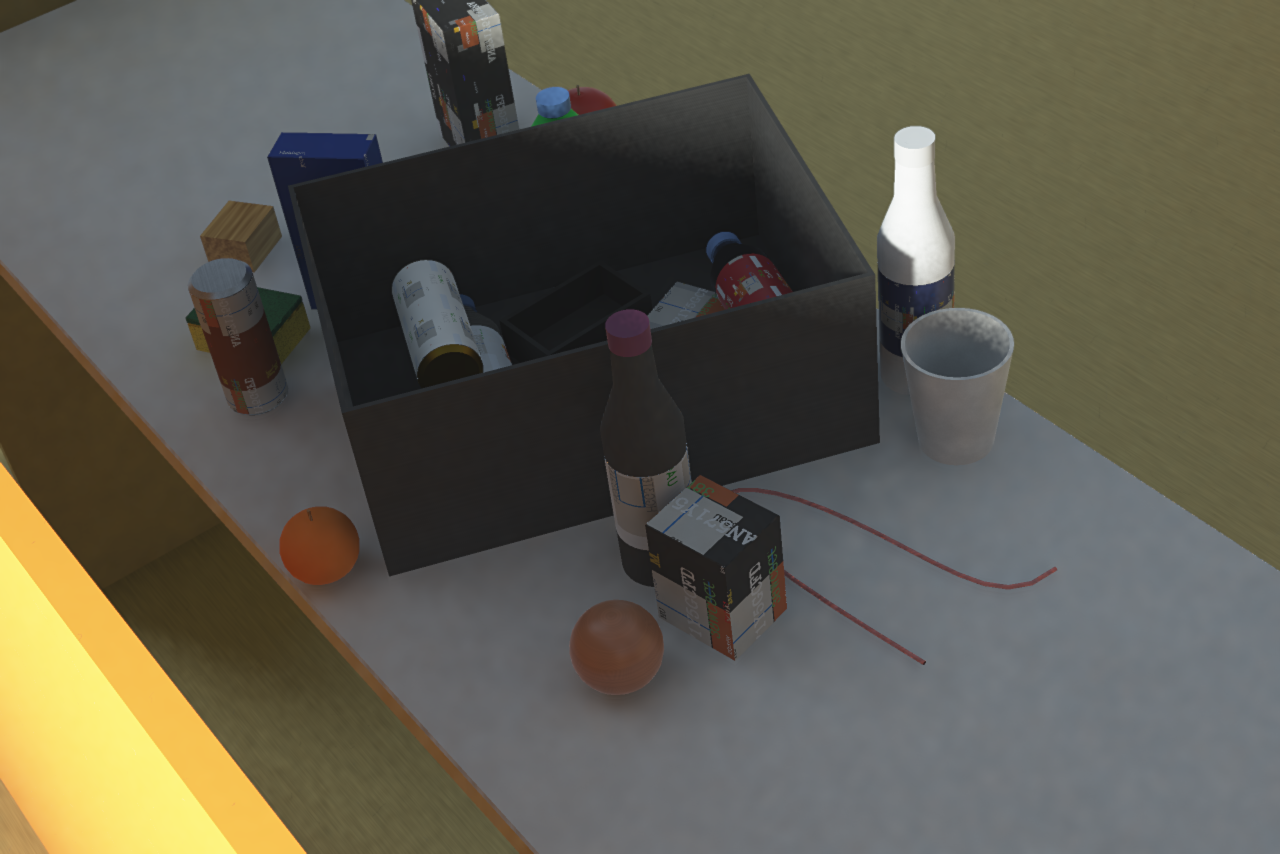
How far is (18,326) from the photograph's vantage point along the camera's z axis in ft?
7.68

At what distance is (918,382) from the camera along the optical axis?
4.600ft

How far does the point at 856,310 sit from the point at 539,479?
269mm

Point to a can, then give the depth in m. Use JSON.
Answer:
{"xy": [435, 324], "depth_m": 1.478}

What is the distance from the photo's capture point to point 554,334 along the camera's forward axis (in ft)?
5.30

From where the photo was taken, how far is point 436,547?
4.673 feet

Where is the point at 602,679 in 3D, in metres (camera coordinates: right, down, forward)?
(-0.026, 0.174, 1.284)

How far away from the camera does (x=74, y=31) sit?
6.949ft

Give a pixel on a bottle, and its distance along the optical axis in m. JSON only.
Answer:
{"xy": [912, 252], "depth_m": 1.422}

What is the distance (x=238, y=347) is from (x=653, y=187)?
384mm

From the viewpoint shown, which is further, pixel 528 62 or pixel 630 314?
pixel 528 62

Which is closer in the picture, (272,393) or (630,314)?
(630,314)

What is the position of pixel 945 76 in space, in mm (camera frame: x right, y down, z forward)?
(553, -634, 3370)

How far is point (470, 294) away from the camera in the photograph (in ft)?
5.42

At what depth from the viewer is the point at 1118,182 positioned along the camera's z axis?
10.110 ft

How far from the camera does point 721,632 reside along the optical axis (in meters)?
1.32

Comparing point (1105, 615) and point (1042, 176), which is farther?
point (1042, 176)

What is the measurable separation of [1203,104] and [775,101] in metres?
0.74

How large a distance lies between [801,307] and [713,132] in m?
0.30
